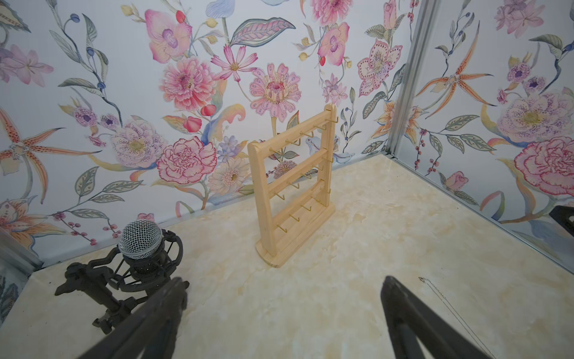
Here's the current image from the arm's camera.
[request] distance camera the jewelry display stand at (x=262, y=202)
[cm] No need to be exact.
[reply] approx. 39 cm
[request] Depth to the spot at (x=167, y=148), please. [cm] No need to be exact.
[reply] approx. 52 cm
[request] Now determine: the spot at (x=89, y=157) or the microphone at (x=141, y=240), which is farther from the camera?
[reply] the spot at (x=89, y=157)
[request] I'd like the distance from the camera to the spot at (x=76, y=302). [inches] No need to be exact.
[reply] approx. 17 in
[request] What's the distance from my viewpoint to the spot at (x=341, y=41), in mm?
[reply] approx. 560 mm
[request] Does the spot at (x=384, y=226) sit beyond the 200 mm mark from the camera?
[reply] yes
